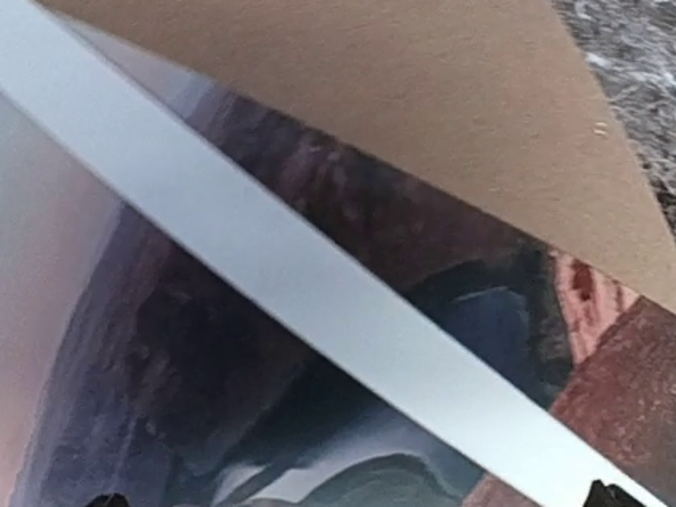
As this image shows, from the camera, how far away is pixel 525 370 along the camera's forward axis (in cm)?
16.2

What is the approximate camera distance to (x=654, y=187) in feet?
0.60

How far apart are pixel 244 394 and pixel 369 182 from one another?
68 millimetres

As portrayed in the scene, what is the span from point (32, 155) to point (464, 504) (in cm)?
16.5

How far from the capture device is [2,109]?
134 mm

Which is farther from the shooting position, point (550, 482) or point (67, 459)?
point (550, 482)

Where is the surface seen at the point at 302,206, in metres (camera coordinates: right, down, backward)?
(-0.010, -0.013, -0.150)

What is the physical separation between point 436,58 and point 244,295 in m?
0.09

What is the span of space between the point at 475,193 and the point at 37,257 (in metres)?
0.13

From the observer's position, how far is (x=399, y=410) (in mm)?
152

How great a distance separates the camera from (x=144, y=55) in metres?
0.14

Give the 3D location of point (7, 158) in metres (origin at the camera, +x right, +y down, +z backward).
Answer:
(-0.094, -0.026, -0.134)

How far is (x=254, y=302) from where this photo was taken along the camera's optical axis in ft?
0.48

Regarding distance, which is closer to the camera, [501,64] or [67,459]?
[67,459]

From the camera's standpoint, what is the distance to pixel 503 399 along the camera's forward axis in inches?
6.27

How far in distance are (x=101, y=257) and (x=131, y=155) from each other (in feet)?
0.10

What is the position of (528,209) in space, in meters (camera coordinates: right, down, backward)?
(0.060, -0.014, -0.165)

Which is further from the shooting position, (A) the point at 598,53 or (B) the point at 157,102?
(A) the point at 598,53

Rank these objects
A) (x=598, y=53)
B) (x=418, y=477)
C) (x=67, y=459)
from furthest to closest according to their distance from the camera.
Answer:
(x=598, y=53) > (x=418, y=477) > (x=67, y=459)

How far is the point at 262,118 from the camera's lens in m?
0.15

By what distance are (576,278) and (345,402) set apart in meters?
0.09

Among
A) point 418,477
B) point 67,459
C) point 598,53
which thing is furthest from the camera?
point 598,53

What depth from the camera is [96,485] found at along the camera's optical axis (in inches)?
5.25
